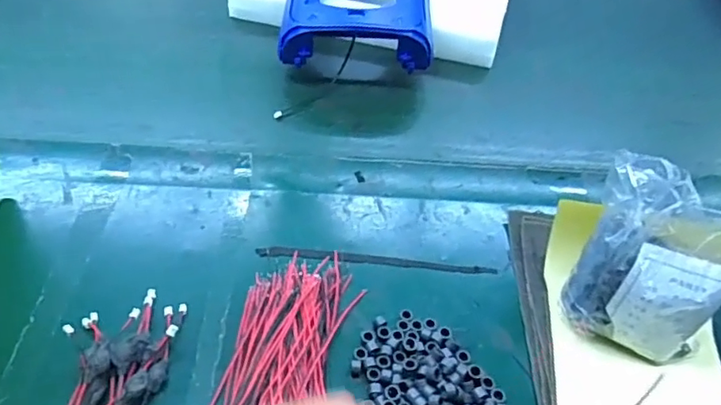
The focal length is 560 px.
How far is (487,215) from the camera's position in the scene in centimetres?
53.0

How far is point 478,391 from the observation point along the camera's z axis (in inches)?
15.62

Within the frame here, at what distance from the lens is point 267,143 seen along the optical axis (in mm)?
570

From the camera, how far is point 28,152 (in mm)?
520

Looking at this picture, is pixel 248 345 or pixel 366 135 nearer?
pixel 248 345

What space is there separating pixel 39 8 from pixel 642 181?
0.752 metres

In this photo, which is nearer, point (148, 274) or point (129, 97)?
point (148, 274)

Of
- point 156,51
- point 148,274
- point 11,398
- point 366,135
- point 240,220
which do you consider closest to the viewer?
point 11,398

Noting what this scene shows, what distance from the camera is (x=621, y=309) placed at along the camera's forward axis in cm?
40.7

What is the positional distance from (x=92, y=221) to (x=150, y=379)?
17.8 cm

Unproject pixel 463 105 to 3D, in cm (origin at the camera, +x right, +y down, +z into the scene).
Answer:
(11.6, -11.1, 65.7)

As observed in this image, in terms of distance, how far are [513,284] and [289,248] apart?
187 mm

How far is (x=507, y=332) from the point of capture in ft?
1.464

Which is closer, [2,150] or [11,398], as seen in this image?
[11,398]

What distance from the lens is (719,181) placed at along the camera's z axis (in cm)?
57.4

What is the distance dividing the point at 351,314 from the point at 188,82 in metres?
0.357

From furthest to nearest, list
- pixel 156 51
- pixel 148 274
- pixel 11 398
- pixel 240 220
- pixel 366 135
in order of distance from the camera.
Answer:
pixel 156 51
pixel 366 135
pixel 240 220
pixel 148 274
pixel 11 398

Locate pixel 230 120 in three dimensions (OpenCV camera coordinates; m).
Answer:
(-0.142, -0.088, 0.594)

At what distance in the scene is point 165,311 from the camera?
0.423 m

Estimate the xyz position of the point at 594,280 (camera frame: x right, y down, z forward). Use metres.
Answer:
(0.165, 0.056, 0.418)

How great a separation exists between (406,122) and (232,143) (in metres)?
0.196

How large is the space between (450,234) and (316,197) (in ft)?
0.414

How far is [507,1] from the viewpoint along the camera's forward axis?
75.0 cm
